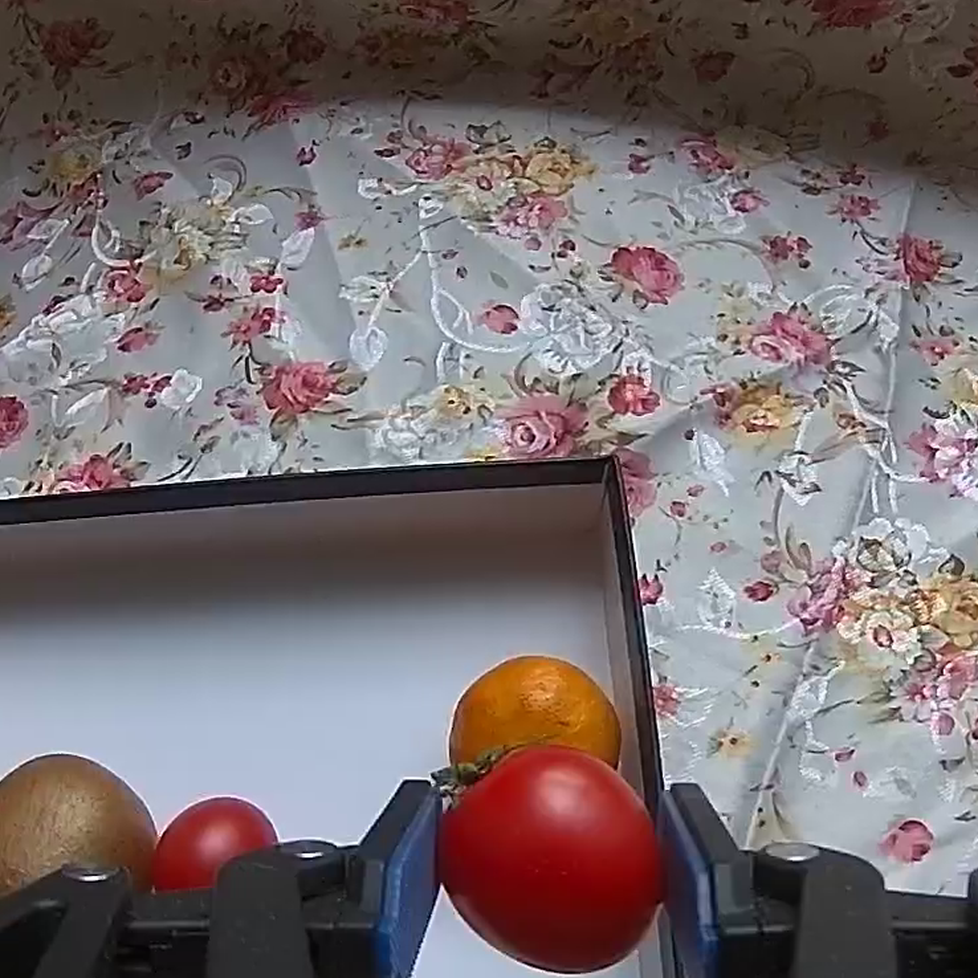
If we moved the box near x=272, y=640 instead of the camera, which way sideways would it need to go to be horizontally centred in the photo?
Right.
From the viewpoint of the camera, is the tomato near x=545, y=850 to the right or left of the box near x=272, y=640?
Right.
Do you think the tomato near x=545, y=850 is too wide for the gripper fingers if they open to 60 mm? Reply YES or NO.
NO.
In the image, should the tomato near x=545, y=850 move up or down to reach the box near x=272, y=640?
Up.
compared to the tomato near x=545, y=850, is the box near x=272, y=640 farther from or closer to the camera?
Farther.
